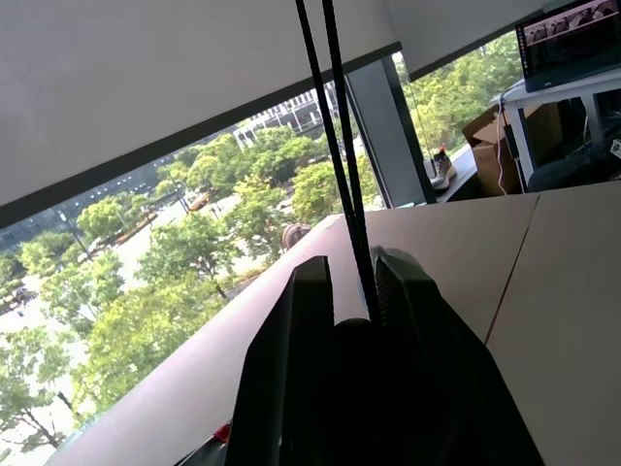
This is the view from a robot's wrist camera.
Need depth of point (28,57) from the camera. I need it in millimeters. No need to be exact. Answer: 541 mm
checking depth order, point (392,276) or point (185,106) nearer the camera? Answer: point (392,276)
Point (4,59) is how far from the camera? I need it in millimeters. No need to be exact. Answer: 528 mm
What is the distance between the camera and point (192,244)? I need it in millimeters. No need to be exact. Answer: 1046 mm
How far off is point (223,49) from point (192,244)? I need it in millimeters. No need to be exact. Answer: 533 mm
